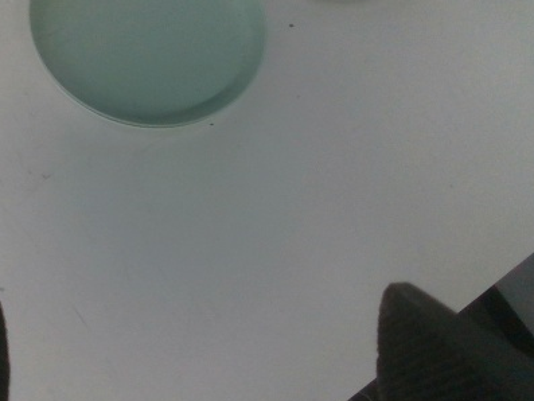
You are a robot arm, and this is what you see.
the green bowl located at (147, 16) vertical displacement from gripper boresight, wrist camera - up: 1 cm
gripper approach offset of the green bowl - 40 cm
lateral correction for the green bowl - left
